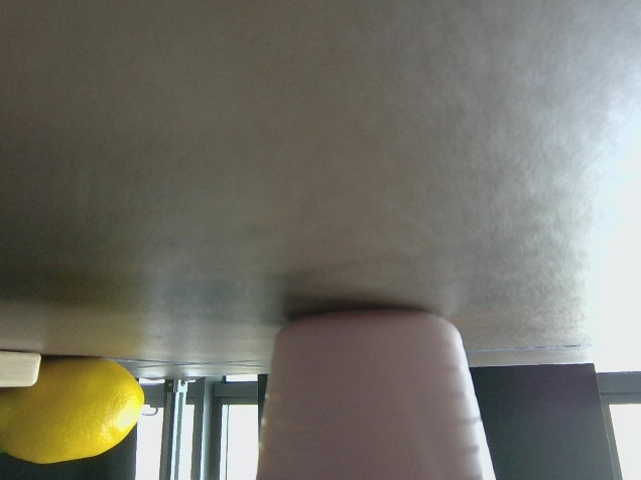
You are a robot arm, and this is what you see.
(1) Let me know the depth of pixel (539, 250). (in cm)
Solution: 7.5
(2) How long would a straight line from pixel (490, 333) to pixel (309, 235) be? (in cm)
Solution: 16.5
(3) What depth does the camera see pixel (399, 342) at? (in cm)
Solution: 11.7
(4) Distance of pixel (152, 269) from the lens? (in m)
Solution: 0.081
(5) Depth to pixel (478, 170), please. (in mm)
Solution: 46
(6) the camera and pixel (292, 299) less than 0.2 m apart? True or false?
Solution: true
